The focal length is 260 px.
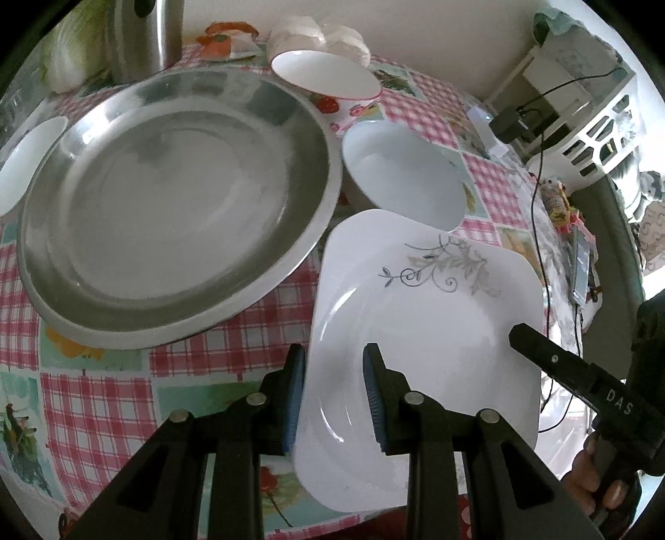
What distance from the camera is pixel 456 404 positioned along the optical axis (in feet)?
0.442

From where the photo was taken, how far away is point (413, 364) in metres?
0.139

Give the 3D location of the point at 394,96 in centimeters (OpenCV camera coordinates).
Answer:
(9.7, -29.1, 30.4)

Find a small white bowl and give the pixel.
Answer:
(25, 162)

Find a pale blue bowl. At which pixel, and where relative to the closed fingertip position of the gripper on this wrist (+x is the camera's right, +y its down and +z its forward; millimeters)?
[403,175], offset (66, -136, 80)

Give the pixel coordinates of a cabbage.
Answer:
(70, 62)

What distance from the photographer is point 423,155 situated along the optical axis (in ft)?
0.678

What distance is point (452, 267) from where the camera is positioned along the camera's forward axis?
15.6 centimetres

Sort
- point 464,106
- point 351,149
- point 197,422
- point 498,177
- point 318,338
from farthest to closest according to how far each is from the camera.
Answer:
point 464,106 → point 498,177 → point 351,149 → point 318,338 → point 197,422

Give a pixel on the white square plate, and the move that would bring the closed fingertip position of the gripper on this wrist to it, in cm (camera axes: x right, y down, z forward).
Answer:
(423,324), offset (5.7, -1.1, 1.9)

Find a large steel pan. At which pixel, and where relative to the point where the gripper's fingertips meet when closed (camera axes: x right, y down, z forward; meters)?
(166, 207), offset (-0.107, -0.086, 0.004)

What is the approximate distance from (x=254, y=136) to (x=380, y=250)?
0.136 m

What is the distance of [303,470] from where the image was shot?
0.088 metres

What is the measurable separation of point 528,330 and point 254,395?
16.8cm

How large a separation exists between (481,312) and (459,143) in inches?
11.84

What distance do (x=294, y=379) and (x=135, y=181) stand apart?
0.171 m

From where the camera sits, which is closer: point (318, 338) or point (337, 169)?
point (318, 338)

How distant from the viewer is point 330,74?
0.680 ft

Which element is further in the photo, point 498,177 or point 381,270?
point 498,177

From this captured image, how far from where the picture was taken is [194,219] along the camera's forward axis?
5.49 inches

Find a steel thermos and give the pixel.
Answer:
(141, 33)

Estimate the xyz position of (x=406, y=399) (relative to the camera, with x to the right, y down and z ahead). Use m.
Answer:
(0.025, 0.037, 0.075)

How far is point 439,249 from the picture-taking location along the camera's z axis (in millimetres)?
152
